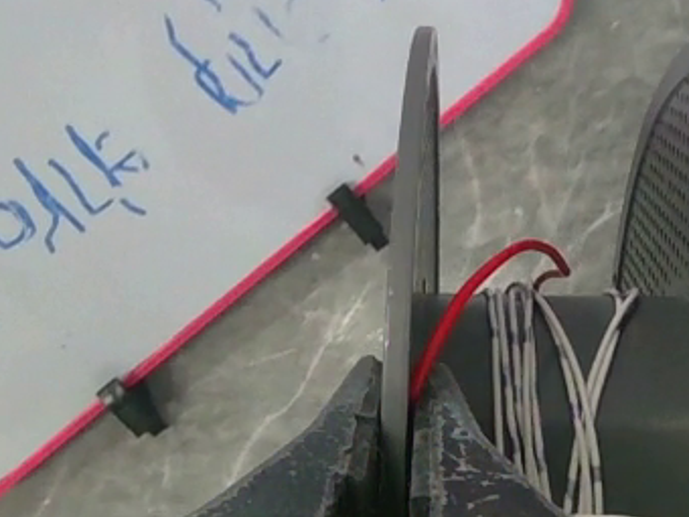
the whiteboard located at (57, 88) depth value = 15.8 in.
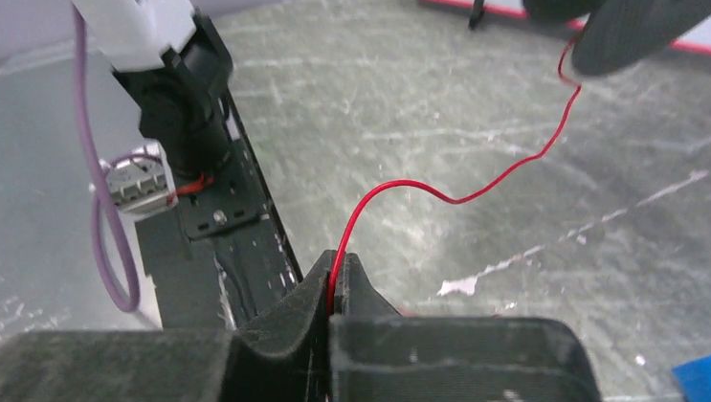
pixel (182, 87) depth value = 12.8 in.
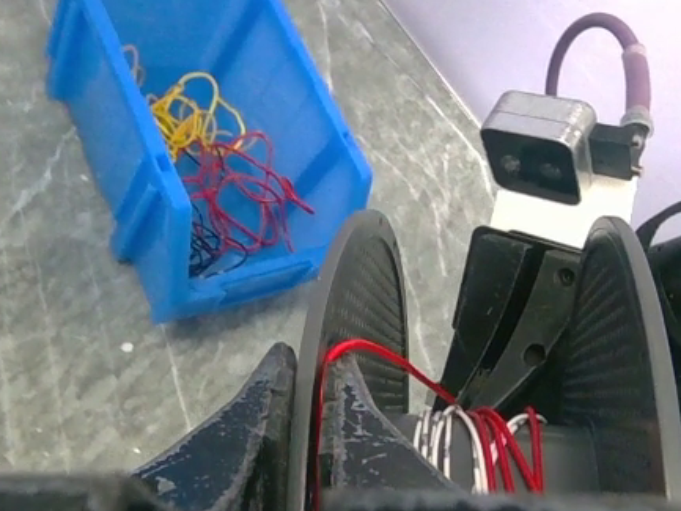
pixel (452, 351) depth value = 11.0 in.
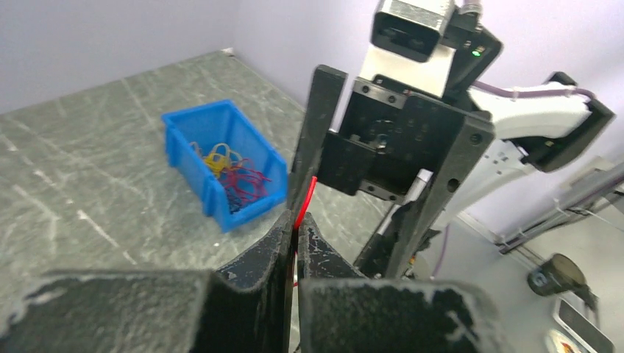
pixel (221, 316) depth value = 1.4 in.
